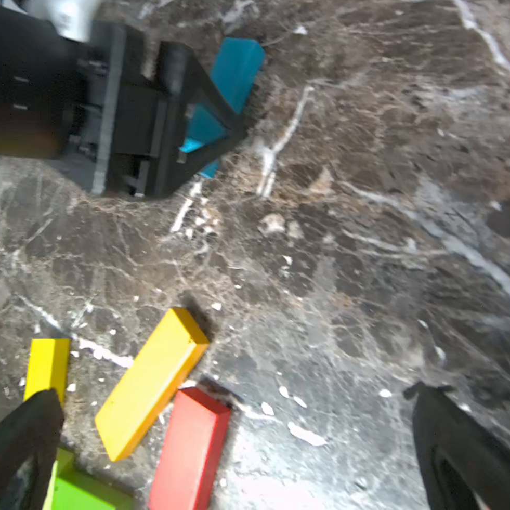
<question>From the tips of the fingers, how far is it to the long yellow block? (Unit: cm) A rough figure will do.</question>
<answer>13 cm</answer>
